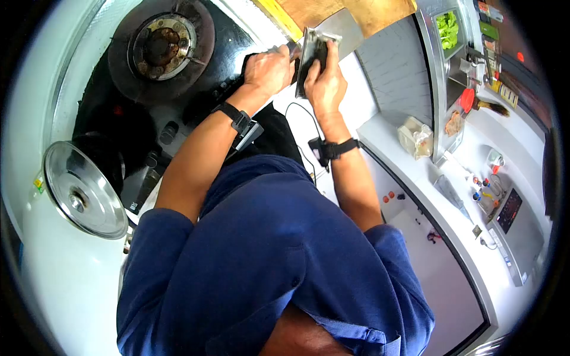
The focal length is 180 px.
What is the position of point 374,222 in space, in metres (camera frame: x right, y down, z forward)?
(0.187, 0.096, 0.319)

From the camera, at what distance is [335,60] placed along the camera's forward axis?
30.1 centimetres

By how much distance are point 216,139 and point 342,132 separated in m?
0.25

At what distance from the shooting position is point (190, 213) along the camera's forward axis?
23.5 centimetres

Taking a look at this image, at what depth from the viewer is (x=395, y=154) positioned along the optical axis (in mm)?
1292

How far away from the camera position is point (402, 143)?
1.13 m

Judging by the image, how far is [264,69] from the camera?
1.032 ft

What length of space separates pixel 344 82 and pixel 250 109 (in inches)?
8.08

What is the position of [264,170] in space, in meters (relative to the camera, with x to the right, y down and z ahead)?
(-0.038, -0.011, 0.444)

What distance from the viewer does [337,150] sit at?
361mm

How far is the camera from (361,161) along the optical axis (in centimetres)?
35.6

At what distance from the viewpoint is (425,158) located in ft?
3.40

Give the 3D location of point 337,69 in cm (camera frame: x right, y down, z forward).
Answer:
(11.8, -21.4, 31.2)

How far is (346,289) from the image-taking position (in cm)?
16.1

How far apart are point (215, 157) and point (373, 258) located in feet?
0.93
